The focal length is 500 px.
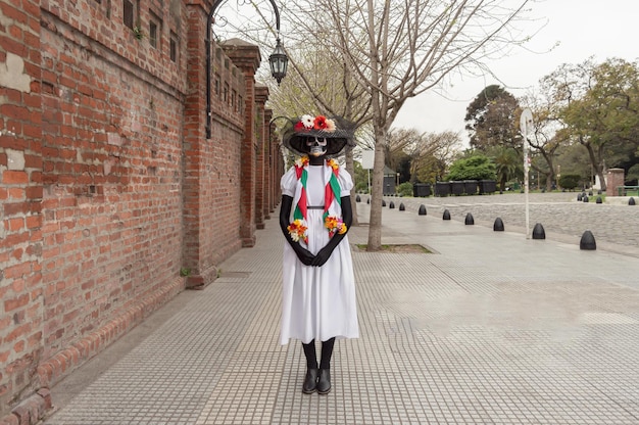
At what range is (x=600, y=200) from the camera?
30.4m

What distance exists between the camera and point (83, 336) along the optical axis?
434cm

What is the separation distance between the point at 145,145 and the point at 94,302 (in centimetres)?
210

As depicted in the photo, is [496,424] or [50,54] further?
[50,54]

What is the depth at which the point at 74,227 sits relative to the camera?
13.7ft

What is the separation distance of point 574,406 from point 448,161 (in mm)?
60350

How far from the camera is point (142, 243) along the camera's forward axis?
5.77m

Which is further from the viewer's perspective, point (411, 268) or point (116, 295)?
point (411, 268)

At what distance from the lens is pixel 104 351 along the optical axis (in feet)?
15.1

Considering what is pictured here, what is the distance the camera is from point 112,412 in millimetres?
3387

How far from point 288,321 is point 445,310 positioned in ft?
9.74

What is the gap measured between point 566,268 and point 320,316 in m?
6.84

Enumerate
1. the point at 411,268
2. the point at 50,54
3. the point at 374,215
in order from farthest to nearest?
the point at 374,215 > the point at 411,268 > the point at 50,54

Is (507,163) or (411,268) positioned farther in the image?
(507,163)

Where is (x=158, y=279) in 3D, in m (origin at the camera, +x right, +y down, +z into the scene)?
(-2.05, 0.85, 6.38)

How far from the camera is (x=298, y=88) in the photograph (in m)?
21.7

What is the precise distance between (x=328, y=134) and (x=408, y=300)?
11.4 feet

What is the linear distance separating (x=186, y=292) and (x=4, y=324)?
172 inches

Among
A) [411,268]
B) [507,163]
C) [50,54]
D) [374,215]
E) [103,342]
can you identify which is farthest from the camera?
[507,163]

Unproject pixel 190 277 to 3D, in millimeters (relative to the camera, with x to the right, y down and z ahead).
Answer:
(-1926, 967, 7473)

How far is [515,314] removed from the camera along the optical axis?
233 inches

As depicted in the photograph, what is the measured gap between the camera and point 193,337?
5.08m

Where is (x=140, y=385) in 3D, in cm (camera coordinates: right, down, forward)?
(-138, 133, 385)
